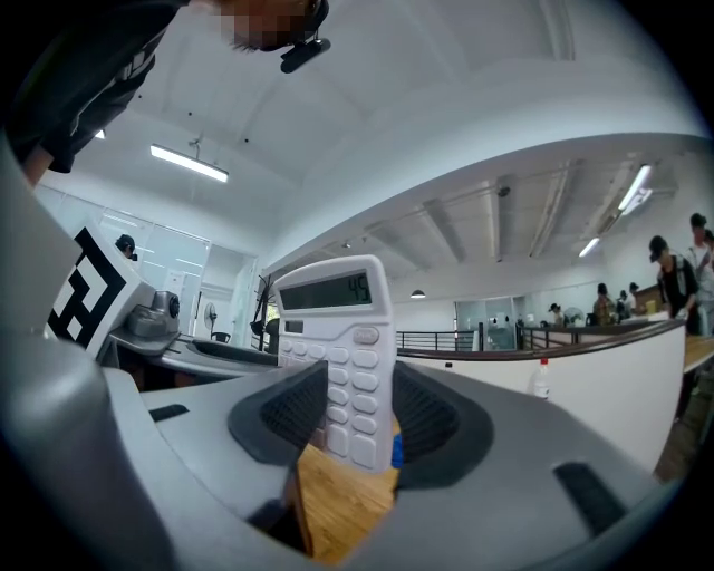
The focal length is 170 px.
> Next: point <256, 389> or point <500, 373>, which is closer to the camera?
point <256, 389>
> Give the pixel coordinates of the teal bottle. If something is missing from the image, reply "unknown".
unknown
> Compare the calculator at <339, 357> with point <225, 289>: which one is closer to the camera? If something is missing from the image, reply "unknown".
the calculator at <339, 357>
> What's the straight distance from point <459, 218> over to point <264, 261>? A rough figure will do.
14 feet
